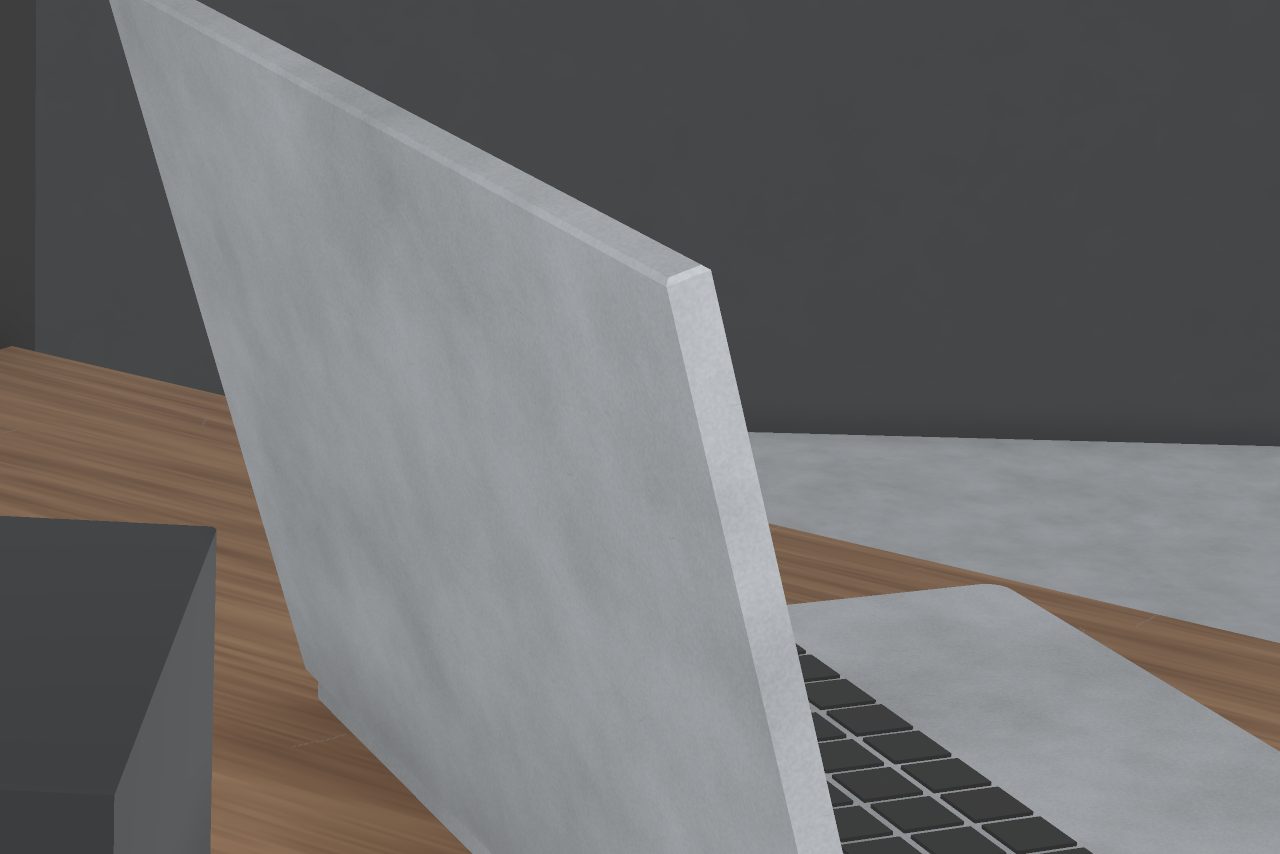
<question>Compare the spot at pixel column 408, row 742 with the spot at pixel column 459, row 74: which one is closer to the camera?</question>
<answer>The spot at pixel column 408, row 742.</answer>
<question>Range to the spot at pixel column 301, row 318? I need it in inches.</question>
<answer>29 inches.</answer>
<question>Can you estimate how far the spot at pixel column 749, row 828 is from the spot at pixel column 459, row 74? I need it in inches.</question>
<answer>111 inches.</answer>
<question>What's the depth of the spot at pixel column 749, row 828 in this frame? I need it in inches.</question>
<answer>23 inches.</answer>
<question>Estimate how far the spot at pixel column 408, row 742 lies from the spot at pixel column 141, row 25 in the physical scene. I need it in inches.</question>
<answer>7 inches.</answer>
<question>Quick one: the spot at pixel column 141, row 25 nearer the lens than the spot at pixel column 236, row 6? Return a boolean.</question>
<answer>True</answer>
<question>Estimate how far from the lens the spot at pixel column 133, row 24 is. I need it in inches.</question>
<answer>30 inches.</answer>
